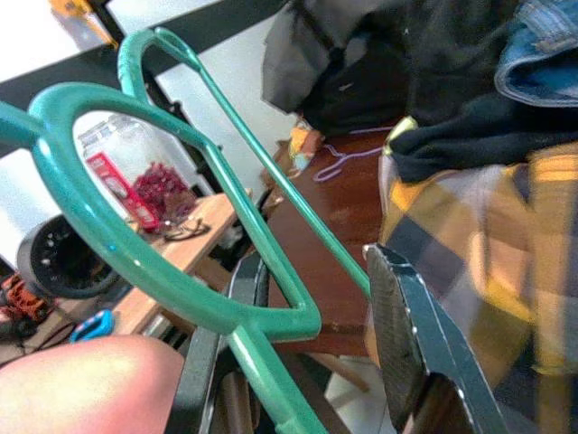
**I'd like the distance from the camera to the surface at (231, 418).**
7.0 cm

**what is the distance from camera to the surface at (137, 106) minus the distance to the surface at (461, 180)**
-18.2 cm

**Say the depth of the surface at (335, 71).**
81.9 cm

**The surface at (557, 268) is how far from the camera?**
21.2 cm

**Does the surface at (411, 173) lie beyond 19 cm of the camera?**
Yes

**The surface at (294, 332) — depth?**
8.6 cm

